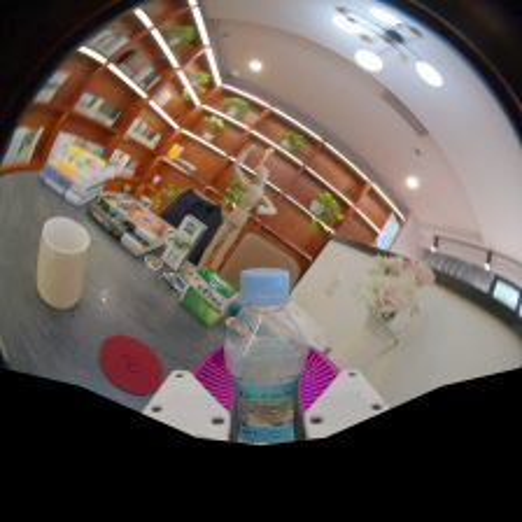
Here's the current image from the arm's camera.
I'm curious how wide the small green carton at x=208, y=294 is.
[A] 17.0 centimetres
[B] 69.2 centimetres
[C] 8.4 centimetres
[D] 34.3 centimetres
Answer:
[C] 8.4 centimetres
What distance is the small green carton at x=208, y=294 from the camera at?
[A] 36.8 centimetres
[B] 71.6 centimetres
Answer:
[A] 36.8 centimetres
